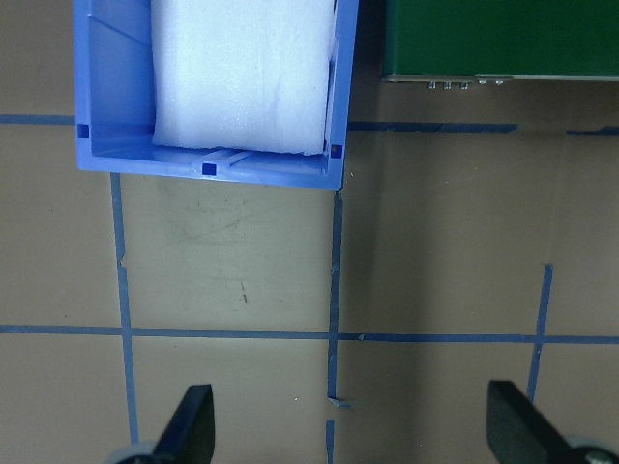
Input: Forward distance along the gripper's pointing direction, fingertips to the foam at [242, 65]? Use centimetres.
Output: That'd be 28.3 centimetres.
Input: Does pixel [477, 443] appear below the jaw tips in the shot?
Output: Yes.
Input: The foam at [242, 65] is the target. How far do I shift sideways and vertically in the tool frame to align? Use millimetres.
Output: It's 80 millimetres to the left and 185 millimetres up in the gripper's frame.
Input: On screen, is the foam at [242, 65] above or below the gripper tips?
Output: The foam at [242, 65] appears above the gripper tips in the photo.
